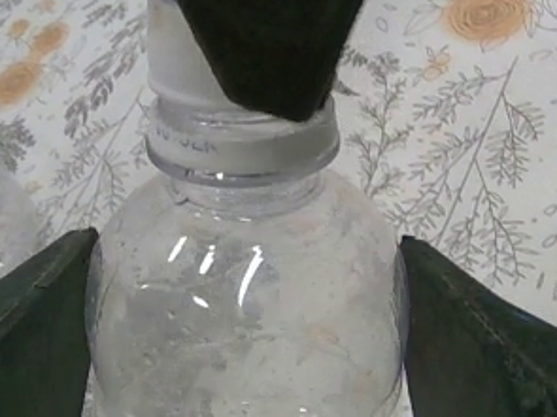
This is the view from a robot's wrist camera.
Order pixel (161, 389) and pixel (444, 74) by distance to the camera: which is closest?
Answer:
Pixel (161, 389).
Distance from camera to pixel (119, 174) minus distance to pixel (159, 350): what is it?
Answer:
About 12 in.
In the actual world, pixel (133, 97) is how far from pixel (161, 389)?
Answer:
About 14 in.
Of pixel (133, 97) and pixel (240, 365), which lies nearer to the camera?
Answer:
Pixel (240, 365).
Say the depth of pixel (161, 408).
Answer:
About 5 in.
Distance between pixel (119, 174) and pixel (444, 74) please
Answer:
About 7 in.
